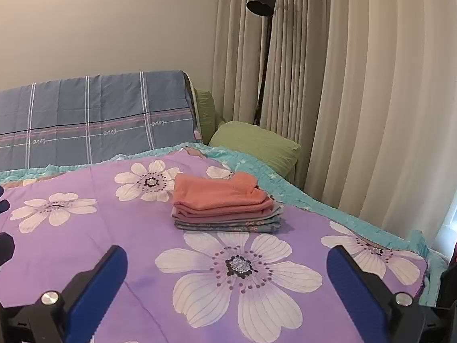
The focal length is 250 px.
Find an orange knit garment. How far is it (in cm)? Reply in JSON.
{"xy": [195, 192], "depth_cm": 50.8}
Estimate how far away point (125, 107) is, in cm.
116.9
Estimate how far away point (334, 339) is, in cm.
23.8
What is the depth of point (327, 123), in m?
1.005
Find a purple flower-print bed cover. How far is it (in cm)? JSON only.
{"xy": [224, 337], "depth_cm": 24.5}
